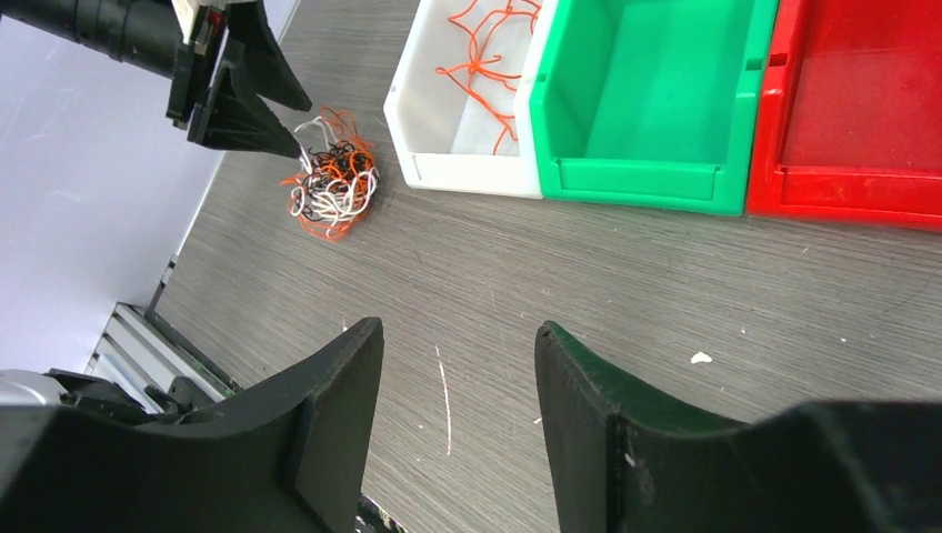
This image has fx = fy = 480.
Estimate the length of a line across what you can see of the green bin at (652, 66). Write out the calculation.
True span ~ 11.8 cm
Edges: (534, 87), (756, 108)
Apparent span = sqrt((756 - 534)**2 + (108 - 87)**2) = 223 px
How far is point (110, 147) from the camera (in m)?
0.589
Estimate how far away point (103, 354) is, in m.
0.627
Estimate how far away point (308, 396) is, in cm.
8.5
